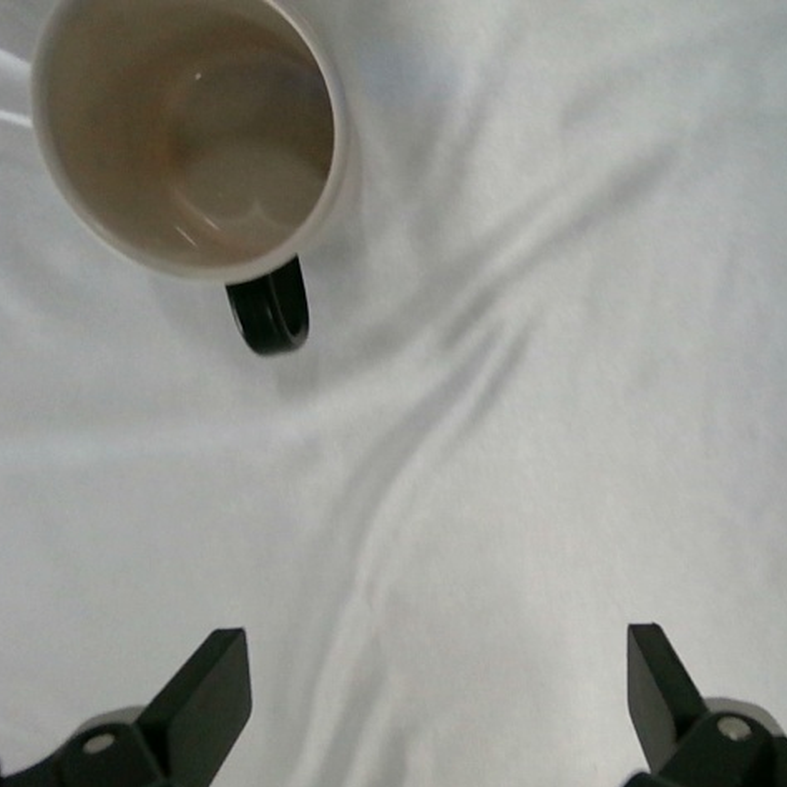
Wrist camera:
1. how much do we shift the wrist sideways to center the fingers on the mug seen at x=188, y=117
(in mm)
Left: 107 millimetres
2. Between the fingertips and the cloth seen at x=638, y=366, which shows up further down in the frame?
The fingertips
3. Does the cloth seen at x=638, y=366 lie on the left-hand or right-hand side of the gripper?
Right
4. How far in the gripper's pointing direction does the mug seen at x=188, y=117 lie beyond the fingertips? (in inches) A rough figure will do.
5 inches
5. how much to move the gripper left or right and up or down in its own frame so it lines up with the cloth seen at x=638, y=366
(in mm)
Right: 87 millimetres and up: 59 millimetres
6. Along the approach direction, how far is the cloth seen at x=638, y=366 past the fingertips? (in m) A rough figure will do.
0.15 metres
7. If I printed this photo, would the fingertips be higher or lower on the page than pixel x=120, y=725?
Higher
